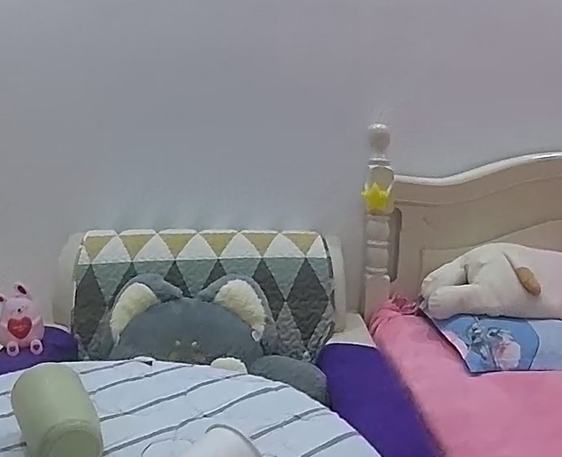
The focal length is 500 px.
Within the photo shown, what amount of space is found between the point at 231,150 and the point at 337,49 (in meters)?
0.42

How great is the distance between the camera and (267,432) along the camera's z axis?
47.1 cm

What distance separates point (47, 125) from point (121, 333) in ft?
2.23

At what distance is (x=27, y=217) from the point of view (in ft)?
4.49

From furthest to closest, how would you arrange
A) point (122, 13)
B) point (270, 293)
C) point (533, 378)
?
point (122, 13), point (270, 293), point (533, 378)

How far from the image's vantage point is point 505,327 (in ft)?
3.65

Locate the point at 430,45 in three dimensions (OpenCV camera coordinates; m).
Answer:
(0.451, -0.538, 1.353)

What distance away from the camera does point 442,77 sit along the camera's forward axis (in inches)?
53.79

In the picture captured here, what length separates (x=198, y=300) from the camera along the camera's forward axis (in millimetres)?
1121

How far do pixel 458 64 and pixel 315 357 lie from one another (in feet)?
3.05

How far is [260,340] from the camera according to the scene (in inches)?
43.75

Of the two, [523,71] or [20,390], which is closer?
[20,390]

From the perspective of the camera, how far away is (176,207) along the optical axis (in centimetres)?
138.3

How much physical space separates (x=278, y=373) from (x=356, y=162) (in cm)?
64.1

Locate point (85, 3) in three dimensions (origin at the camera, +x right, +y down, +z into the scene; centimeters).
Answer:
(-50.5, -68.8, 130.3)

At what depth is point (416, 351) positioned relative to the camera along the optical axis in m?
1.11

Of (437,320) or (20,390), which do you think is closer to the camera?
(20,390)

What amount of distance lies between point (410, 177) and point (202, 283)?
63.9 centimetres

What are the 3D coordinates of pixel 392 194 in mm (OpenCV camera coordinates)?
(301, -101, 1340)

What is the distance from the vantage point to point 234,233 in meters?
1.34

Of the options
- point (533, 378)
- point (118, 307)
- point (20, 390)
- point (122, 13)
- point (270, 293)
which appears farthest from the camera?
point (122, 13)

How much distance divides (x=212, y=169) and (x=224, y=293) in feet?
1.29
